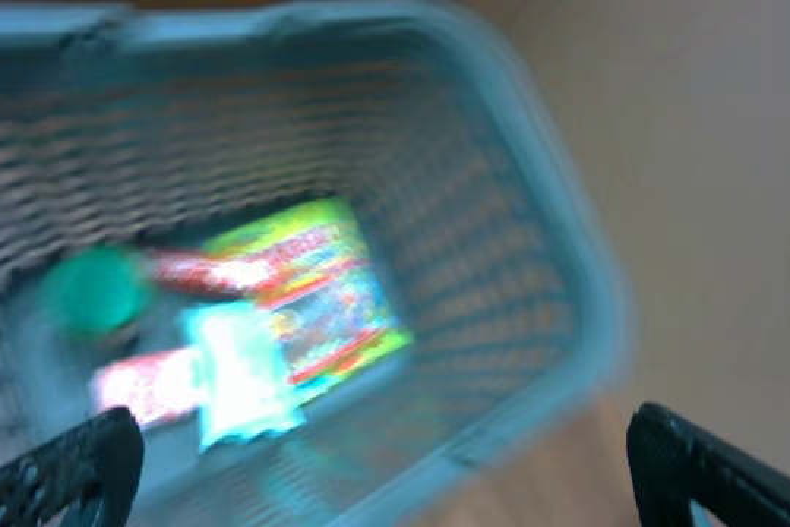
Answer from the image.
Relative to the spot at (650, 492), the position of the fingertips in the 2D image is higher.
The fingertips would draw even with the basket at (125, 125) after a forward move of 25 cm.
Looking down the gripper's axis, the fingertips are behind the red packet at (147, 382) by 25 cm.
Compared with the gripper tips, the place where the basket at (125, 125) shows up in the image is higher.
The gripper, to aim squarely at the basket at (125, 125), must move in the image up.
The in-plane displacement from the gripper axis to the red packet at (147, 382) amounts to 21 cm left and 20 cm down.
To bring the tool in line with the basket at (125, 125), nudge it left.
